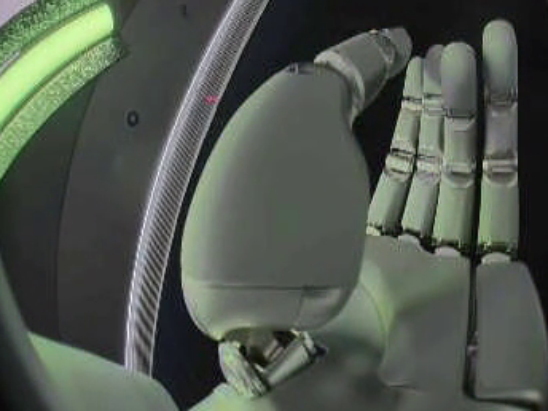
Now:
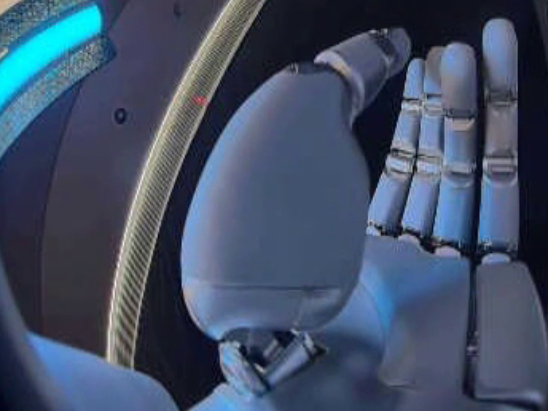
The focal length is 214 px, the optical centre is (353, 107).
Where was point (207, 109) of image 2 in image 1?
[218, 107]
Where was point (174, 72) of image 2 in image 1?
[183, 73]
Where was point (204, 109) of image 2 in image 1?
[215, 107]
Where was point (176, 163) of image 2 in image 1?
[188, 162]
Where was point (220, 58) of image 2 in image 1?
[228, 56]
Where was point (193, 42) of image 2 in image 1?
[201, 42]
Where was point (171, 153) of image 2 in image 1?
[183, 153]
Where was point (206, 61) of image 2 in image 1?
[214, 60]
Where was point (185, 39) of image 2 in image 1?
[193, 39]
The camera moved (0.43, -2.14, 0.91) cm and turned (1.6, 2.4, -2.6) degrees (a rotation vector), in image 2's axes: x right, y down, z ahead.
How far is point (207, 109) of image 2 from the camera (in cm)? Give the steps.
Same point in image 1: (218, 107)
Lens distortion: too large to triangulate
Depth ~ 142.3 cm
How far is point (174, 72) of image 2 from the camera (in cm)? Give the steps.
Same point in image 1: (183, 73)
Lens distortion: too large to triangulate
Depth ~ 115.2 cm
